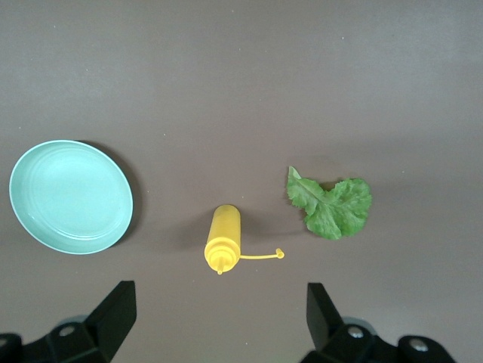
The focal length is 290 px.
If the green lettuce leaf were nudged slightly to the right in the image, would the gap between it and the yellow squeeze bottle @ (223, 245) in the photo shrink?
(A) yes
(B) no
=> (B)
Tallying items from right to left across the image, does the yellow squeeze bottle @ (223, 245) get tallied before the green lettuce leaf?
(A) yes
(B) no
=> (B)
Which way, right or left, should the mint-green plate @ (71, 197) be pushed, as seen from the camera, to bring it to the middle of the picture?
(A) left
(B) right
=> (B)
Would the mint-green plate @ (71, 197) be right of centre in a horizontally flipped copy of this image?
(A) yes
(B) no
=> (A)
